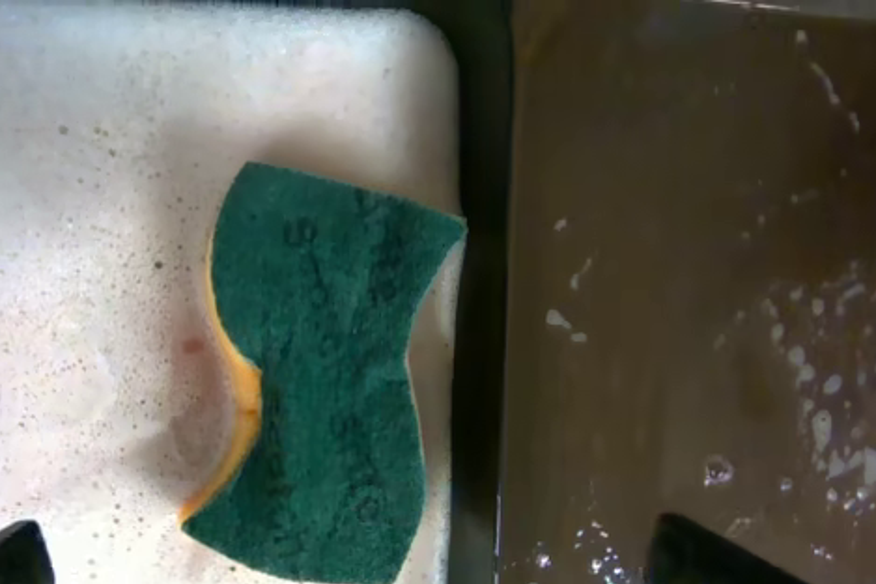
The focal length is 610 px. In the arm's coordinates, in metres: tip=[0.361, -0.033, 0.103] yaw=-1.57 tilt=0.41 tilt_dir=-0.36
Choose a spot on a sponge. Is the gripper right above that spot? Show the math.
Sponge: pixel (312, 374)
Going straight down, the gripper lands at: (306, 433)
Gap right in the picture: about 0.001 m
Gap up in the picture: about 0.017 m
Picture right, in the arm's axes = (cos(yaw), sin(yaw)) = (cos(-1.57), sin(-1.57)) = (0.001, -1.000)
Picture up, in the arm's axes = (-sin(yaw), cos(yaw)) = (1.000, 0.001)
Move = gap right * picture right + gap up * picture up = 0.001 * (0.001, -1.000) + 0.017 * (1.000, 0.001) = (0.017, -0.001) m
Goal = tip + move = (0.361, -0.033) + (0.017, -0.001) = (0.378, -0.034) m
Length of the move = sqrt(0.017^2 + (-0.001)^2) = 0.017 m
Lined up (within 0.02 m)? 0.017 < 0.02, so yes
